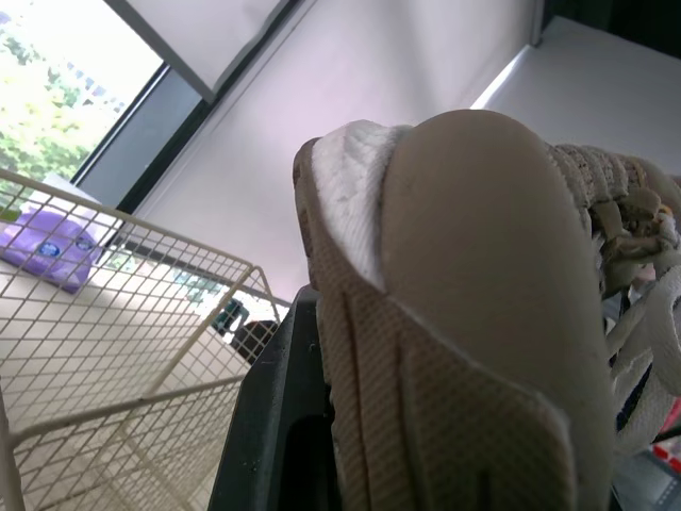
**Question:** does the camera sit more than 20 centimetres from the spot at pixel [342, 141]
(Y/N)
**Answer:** N.

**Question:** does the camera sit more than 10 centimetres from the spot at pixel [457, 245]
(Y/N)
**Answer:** N.

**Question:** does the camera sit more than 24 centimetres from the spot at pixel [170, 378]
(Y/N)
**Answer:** Y.

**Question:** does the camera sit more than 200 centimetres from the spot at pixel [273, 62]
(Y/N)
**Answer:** N.

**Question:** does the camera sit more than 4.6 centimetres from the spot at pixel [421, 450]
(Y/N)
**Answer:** Y.

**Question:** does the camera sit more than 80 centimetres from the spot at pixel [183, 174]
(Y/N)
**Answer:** Y.

